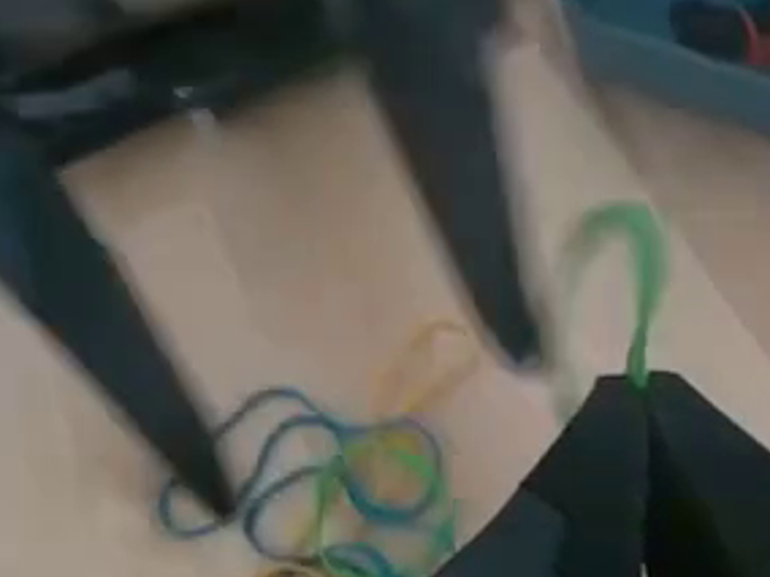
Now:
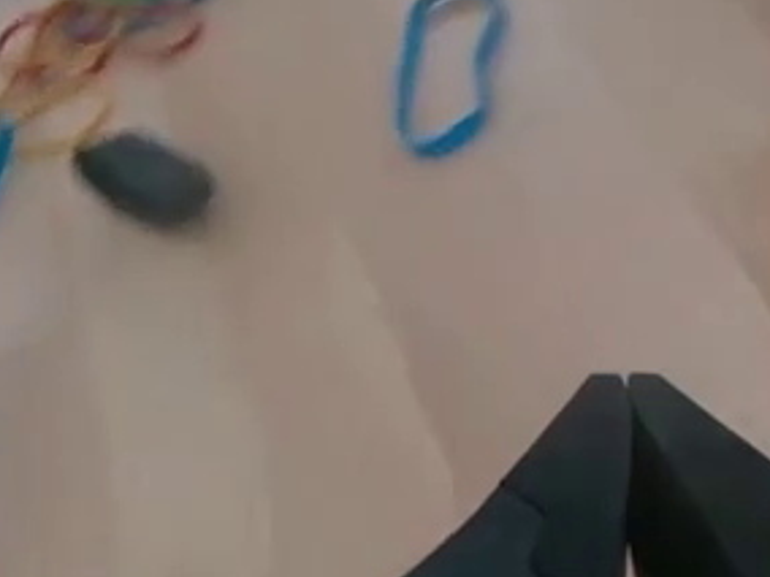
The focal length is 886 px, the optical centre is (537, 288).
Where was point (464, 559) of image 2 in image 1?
on the gripper
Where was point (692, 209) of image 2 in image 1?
out of view
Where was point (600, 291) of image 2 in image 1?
out of view
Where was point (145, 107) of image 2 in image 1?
out of view
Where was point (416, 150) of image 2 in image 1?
out of view
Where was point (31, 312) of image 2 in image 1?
out of view
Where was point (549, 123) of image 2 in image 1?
out of view
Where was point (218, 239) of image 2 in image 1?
out of view
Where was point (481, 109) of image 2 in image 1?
out of view
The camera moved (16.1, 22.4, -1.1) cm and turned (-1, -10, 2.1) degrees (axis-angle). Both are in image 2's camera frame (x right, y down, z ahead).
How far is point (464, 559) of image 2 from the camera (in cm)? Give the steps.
Same point in image 1: it moves with the camera, so can't triangulate
Depth ≈ 6.4 cm
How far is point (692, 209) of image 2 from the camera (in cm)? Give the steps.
Same point in image 1: out of view, so can't triangulate
Depth ≈ 24.6 cm
